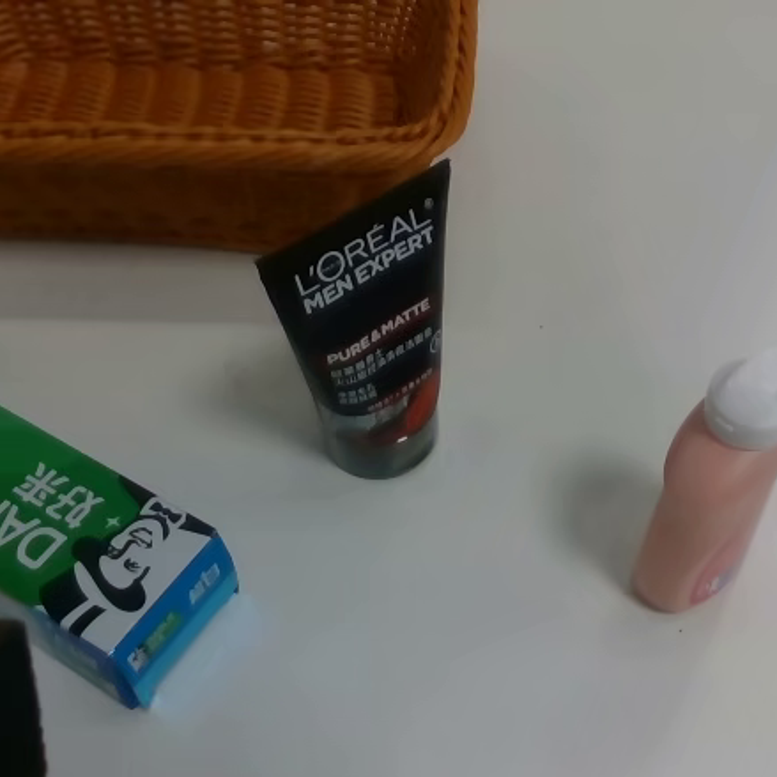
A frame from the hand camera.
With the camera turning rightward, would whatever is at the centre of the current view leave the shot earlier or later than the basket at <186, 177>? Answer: Later
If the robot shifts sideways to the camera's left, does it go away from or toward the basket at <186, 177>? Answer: Toward
